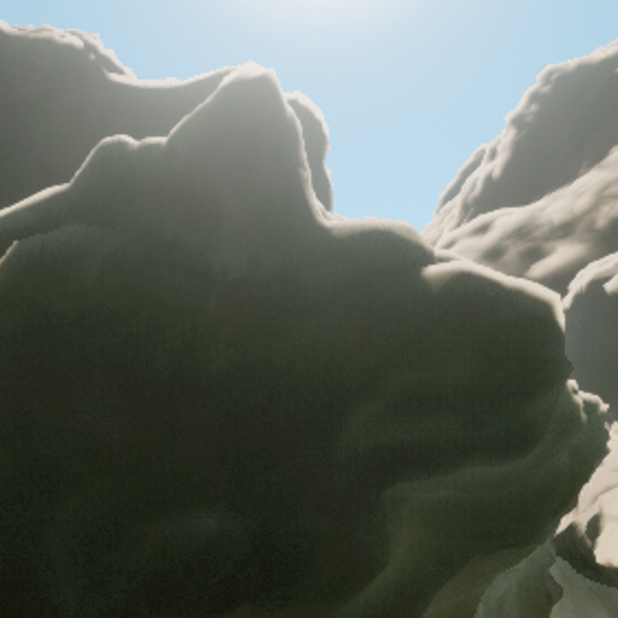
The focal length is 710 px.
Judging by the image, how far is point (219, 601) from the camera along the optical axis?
881 centimetres

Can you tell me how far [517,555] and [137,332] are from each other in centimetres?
727

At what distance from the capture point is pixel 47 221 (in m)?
12.3

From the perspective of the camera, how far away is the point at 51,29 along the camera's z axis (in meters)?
46.3

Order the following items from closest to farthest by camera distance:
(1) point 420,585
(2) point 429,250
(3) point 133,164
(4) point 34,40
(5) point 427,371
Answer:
1. (5) point 427,371
2. (2) point 429,250
3. (1) point 420,585
4. (3) point 133,164
5. (4) point 34,40

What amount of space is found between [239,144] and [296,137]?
0.95 m

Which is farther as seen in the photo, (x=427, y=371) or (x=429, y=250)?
(x=429, y=250)

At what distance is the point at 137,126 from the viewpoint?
144 ft

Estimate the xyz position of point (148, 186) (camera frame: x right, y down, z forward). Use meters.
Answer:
(-2.53, -2.02, 11.37)

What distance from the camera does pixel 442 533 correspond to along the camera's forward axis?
11287mm

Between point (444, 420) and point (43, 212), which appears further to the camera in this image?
point (43, 212)

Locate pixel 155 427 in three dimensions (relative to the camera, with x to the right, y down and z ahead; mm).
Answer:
(-1924, 1415, 9698)

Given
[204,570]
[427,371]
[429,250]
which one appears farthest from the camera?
[429,250]

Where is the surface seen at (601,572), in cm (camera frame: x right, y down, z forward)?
(1361, 1181, 3426)

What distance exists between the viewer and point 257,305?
10023 mm

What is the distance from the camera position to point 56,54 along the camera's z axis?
1737 inches

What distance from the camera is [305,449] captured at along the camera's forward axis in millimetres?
9376

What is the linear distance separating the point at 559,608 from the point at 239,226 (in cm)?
5112

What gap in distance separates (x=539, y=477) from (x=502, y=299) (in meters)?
4.24

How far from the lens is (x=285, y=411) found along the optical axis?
915 centimetres

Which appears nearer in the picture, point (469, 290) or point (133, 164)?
point (469, 290)

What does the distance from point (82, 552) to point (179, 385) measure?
2096 millimetres

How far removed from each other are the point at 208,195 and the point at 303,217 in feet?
4.71
